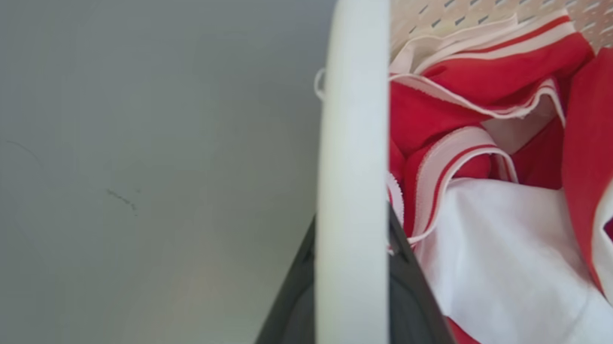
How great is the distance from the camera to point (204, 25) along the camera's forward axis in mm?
256

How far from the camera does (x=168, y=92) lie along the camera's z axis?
0.254 m

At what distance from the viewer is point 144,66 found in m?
0.255

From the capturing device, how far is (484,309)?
155 millimetres

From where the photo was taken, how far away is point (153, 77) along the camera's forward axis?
0.836 feet

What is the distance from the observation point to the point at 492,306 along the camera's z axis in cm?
15.4

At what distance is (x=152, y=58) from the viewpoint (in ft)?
0.838

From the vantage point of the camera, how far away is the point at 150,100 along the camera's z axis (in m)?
0.254

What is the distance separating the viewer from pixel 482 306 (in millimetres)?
155
